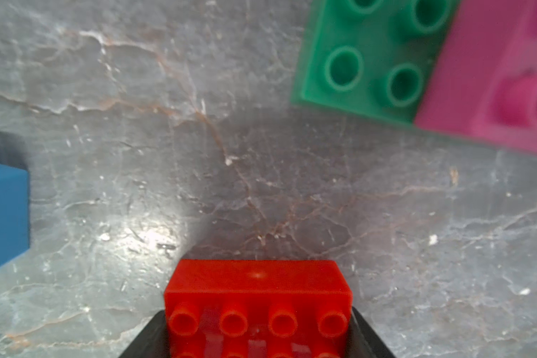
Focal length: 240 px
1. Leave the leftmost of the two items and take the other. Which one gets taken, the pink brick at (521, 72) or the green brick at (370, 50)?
the pink brick
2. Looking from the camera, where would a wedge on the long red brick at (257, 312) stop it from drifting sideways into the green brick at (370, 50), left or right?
right
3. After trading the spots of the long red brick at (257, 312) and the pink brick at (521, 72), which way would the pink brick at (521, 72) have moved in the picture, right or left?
left
